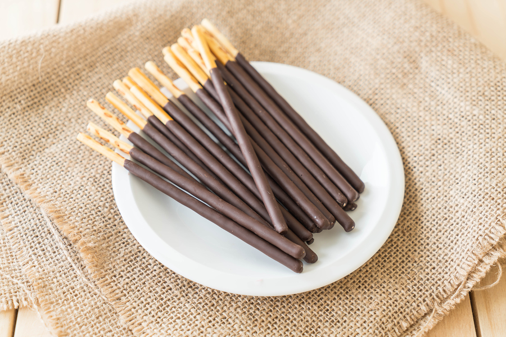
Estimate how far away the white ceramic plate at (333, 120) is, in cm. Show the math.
Endpoints: (164, 266), (375, 112)
Real size ≈ 14.0 cm
Size in the image = √((375 − 164)² + (266 − 112)²) = 261 px
Focal length ≈ 980 px
Distance from the camera = focal length × real size / size in the image = 980 × 14.0 / 261 = 52.6 cm
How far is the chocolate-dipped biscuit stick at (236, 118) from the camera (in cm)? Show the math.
Endpoints: (194, 25), (284, 233)
Real size ≈ 12.2 cm
Size in the image = √((284 − 194)² + (233 − 25)²) = 227 px
Distance from the camera = focal length × real size / size in the image = 980 × 12.2 / 227 = 52.7 cm
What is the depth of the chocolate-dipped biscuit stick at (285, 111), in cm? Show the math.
Endpoints: (201, 24), (360, 192)
Real size ≈ 12.9 cm
Size in the image = √((360 − 201)² + (192 − 24)²) = 231 px
Distance from the camera = focal length × real size / size in the image = 980 × 12.9 / 231 = 54.7 cm
